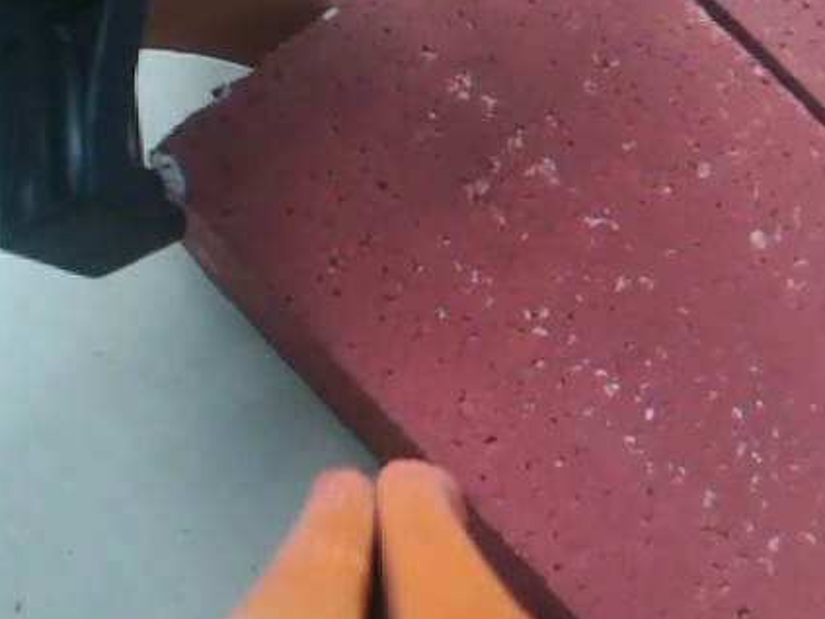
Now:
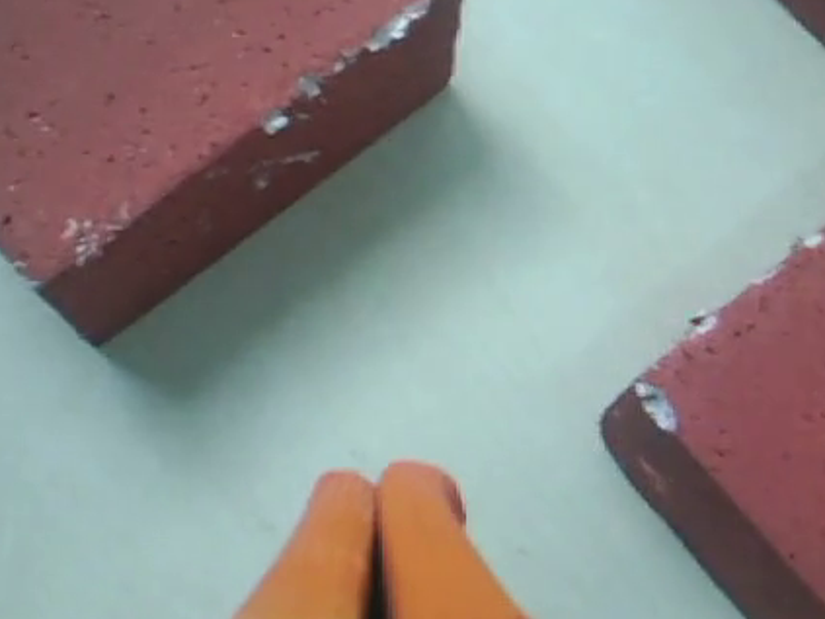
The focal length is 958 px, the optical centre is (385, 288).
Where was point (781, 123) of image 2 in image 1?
out of view
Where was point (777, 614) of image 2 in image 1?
[318, 374]
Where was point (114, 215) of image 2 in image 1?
out of view
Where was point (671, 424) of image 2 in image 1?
[183, 190]
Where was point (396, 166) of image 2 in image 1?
out of view
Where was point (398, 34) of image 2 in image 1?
out of view
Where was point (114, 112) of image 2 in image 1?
out of view
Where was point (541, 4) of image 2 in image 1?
out of view
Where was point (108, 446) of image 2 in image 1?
out of view
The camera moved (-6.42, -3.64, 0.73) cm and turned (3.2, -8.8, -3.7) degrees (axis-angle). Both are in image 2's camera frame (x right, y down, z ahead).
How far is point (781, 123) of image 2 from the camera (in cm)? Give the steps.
In image 1: out of view, so can't triangulate
Depth by eye ≈ 25.7 cm
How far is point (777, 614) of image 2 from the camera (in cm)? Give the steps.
In image 1: (318, 374)
Lens distortion: small
Without the rotation = (318, 374) rotated by (-3.2, 8.8, 3.7) degrees = (458, 429)
Shift in x = 458 - 777 = -319 px
Pixels from centre = 458 - 385 = 73 px
Depth = (focal length · move right - pixels from centre · move ahead) / shift = (958 · (-6.42) - 73 · 0.73) / (-319) = (-6150.36 - 53.29) / (-319) = -6203.65 / (-319) = 19.4 cm
